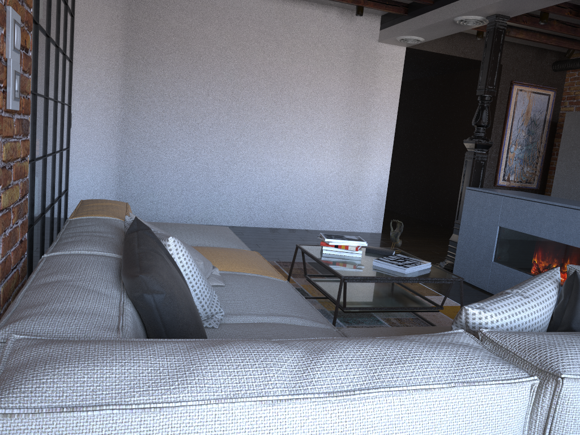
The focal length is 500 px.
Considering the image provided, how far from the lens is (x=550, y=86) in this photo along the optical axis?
7111 millimetres

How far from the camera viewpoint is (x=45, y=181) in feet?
10.8

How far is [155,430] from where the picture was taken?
31.1 inches

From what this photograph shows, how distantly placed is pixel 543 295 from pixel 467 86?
6776mm

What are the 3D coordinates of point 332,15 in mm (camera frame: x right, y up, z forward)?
(507, 2470, 6029)

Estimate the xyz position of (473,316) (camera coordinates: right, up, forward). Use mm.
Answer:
(478, -249, 1309)

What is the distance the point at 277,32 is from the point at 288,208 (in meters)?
2.10

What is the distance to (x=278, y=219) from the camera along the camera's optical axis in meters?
6.28

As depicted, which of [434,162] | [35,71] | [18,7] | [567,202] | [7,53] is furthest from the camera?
[434,162]

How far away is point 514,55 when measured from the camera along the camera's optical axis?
6889 millimetres

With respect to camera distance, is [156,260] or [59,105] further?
[59,105]

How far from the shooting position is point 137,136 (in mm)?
5612

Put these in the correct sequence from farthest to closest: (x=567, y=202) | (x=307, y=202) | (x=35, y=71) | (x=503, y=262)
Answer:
1. (x=307, y=202)
2. (x=503, y=262)
3. (x=567, y=202)
4. (x=35, y=71)

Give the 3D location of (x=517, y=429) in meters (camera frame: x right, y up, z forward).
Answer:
(0.46, -0.42, 1.02)

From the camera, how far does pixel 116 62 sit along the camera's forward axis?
542 cm

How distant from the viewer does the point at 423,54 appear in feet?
22.1

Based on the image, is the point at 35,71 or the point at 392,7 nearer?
the point at 35,71

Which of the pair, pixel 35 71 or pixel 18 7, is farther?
pixel 35 71

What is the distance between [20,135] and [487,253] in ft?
12.1

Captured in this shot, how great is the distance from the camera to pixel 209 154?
232 inches

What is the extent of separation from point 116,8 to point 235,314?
4.61m

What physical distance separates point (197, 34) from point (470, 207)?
3.48m

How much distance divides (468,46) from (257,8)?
2.88 m
